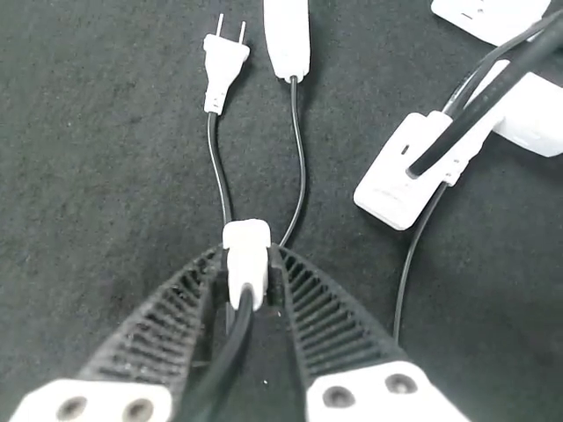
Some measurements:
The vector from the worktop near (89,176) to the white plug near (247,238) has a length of 0.125 m.
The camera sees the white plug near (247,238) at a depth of 0.133 m.
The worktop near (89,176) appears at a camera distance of 0.215 m.
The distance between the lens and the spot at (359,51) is 0.220 m.
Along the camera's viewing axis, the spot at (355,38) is 0.222 m out.
